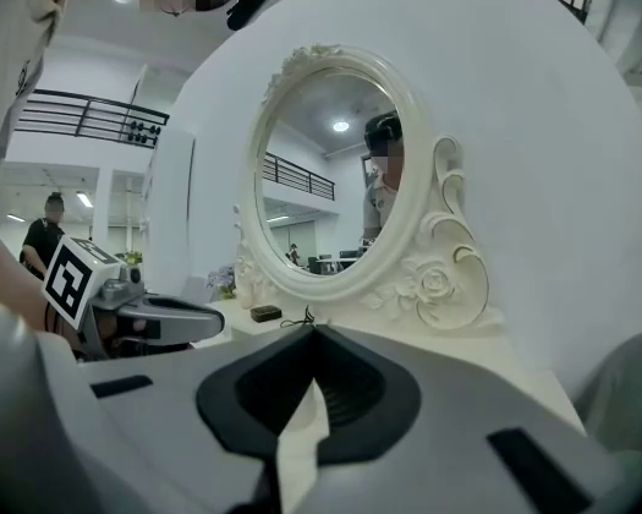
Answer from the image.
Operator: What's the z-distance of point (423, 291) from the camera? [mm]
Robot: Roughly 268 mm from the viewpoint.
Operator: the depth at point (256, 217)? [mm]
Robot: Looks like 538 mm.
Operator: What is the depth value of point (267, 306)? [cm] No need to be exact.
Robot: 46 cm, roughly.
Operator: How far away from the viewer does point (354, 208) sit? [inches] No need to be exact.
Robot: The depth is 15 in.
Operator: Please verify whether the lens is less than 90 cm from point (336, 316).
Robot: yes
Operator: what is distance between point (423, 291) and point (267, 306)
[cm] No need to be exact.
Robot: Roughly 36 cm.
